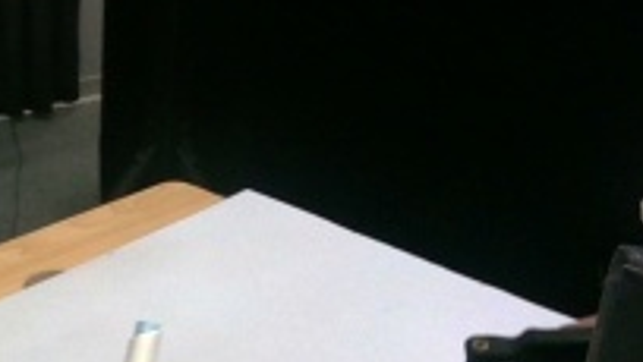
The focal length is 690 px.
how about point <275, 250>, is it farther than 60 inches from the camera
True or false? false
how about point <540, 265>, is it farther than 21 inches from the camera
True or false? true
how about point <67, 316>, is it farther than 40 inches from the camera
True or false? false
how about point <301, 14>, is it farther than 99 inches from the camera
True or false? false
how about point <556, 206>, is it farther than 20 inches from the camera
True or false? true
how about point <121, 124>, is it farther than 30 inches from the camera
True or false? true
